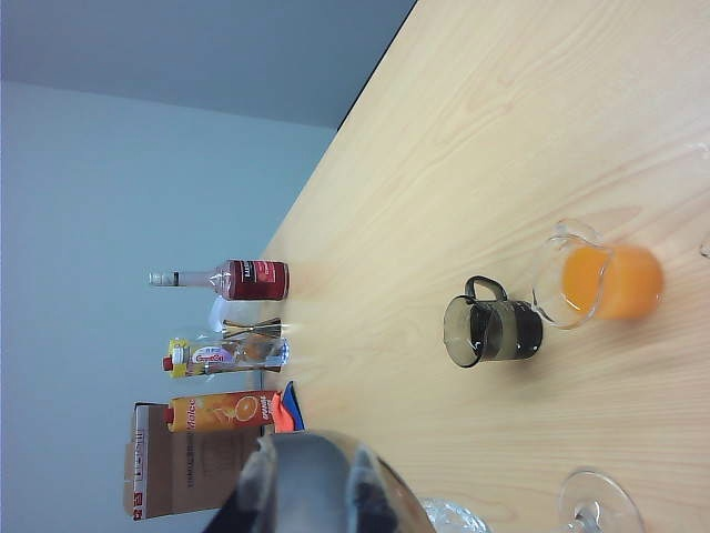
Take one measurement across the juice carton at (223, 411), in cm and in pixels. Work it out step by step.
Physical span: about 7.8 cm
Edge pixels: (222, 393), (225, 428)
Apparent span = sqrt((225 - 222)^2 + (428 - 393)^2) = 35 px
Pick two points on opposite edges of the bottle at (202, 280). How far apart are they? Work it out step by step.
Physical span: about 29.2 cm
Edge pixels: (149, 280), (288, 280)
Apparent span = 288 - 149 = 139 px
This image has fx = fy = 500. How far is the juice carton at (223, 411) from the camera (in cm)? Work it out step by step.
Depth = focal length * physical span / apparent span = 500 * 7.8 / 35 = 111.4 cm
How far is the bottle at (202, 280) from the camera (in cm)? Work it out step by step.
Depth = focal length * physical span / apparent span = 500 * 29.2 / 139 = 105.0 cm
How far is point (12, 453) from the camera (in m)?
1.84
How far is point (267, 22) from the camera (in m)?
2.17
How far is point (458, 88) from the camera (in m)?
0.54
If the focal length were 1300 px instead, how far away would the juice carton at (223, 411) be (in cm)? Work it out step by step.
Depth = focal length * physical span / apparent span = 1300 * 7.8 / 35 = 289.7 cm
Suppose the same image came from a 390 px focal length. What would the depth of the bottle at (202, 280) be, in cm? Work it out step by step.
Depth = focal length * physical span / apparent span = 390 * 29.2 / 139 = 81.9 cm
